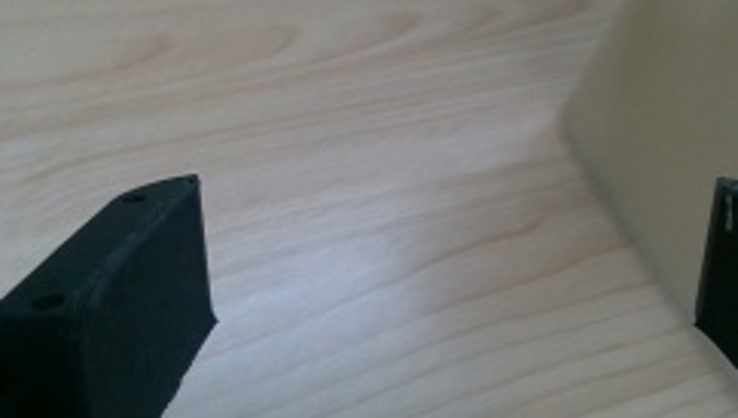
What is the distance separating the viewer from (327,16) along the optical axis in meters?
0.236

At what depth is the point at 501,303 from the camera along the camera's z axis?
188 mm

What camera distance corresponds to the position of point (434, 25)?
24.8 centimetres

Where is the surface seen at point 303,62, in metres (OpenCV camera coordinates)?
(-0.022, -0.049, 0.220)

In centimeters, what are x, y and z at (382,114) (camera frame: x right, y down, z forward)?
(0.5, -3.1, 21.7)

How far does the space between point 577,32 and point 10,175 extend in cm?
21.4

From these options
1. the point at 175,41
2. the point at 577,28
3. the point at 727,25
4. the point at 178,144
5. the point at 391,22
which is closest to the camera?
the point at 727,25

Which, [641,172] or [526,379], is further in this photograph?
[641,172]

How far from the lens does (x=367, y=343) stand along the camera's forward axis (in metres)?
0.172

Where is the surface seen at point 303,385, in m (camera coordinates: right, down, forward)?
(-0.016, 0.042, 0.161)

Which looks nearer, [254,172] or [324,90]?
[254,172]

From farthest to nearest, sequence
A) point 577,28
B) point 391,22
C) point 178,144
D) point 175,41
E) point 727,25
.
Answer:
point 577,28, point 391,22, point 175,41, point 178,144, point 727,25

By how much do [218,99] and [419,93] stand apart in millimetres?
68

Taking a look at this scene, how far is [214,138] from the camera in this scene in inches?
7.68

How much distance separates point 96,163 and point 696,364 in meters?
0.179

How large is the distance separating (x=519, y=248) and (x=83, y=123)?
131 mm

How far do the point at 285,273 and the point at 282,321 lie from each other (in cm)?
1.4

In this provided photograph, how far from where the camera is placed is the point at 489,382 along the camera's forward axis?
173 mm

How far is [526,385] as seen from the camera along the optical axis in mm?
175

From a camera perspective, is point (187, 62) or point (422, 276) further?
point (187, 62)

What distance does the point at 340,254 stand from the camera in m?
0.184

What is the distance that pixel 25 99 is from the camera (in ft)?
0.612

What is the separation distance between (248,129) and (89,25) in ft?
0.202
